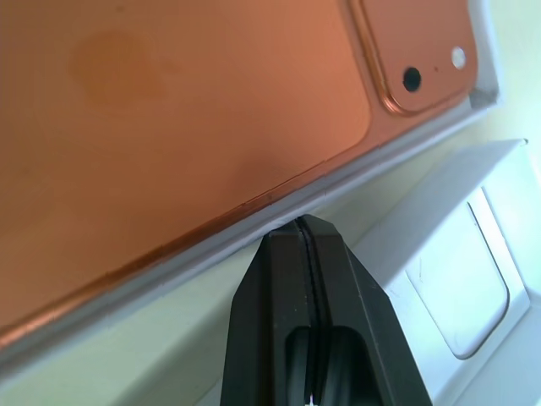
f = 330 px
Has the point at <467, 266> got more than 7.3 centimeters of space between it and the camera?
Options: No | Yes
Yes
